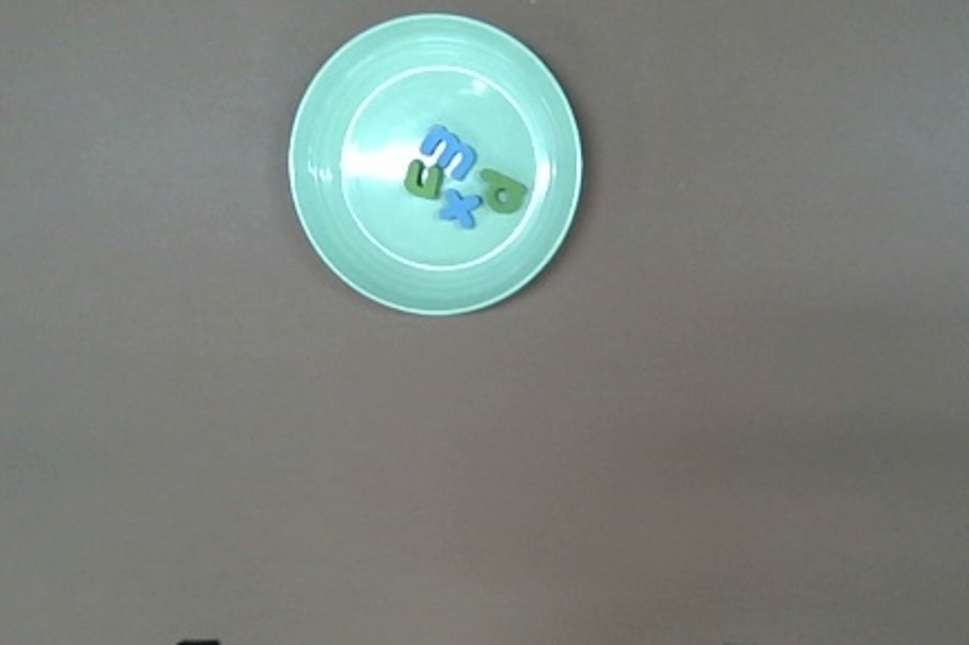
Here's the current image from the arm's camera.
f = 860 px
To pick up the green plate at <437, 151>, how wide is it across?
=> 7.8 in
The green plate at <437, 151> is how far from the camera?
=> 23.5 in
